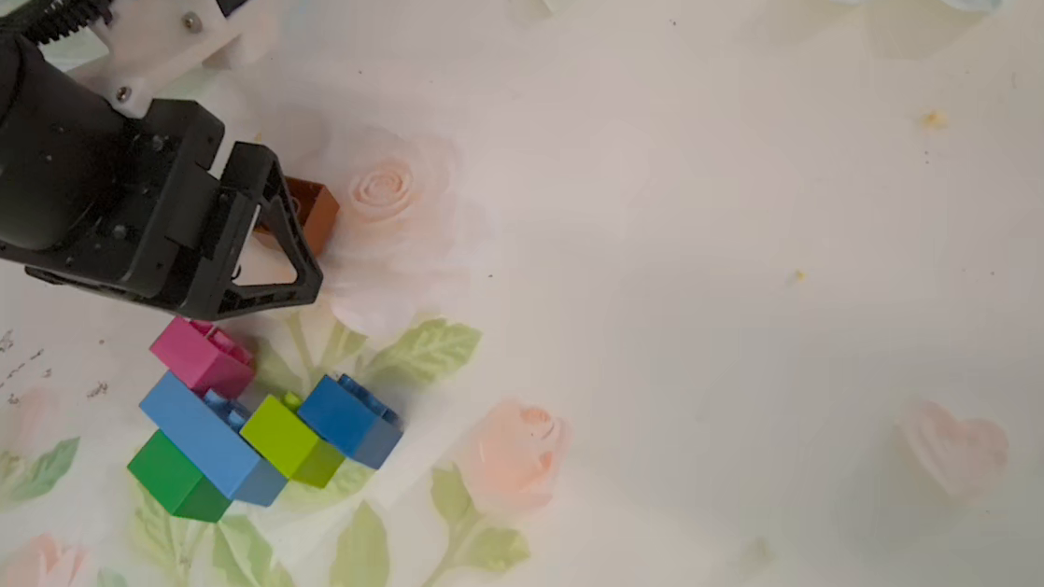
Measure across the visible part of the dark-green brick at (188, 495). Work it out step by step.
True size ≈ 4.3 cm
Opposite edges: (142, 448), (214, 522)
Apparent size = sqrt((214 - 142)^2 + (522 - 448)^2) = 103 px
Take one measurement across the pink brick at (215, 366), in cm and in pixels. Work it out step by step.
True size ≈ 4.5 cm
Opposite edges: (167, 326), (244, 390)
Apparent size = sqrt((244 - 167)^2 + (390 - 326)^2) = 100 px
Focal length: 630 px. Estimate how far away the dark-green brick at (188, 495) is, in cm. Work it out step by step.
Distance = focal length * true size / apparent size = 630 * 4.3 / 103 = 26.3 cm
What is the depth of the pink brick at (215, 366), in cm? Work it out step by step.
Distance = focal length * true size / apparent size = 630 * 4.5 / 100 = 28.4 cm
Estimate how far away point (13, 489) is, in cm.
30.6
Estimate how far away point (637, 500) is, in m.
0.265
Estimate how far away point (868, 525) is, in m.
0.250
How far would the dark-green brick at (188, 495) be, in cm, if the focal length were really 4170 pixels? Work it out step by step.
Distance = focal length * true size / apparent size = 4170 * 4.3 / 103 = 174.1 cm
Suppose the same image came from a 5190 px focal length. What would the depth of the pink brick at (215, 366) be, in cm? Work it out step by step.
Distance = focal length * true size / apparent size = 5190 * 4.5 / 100 = 233.6 cm
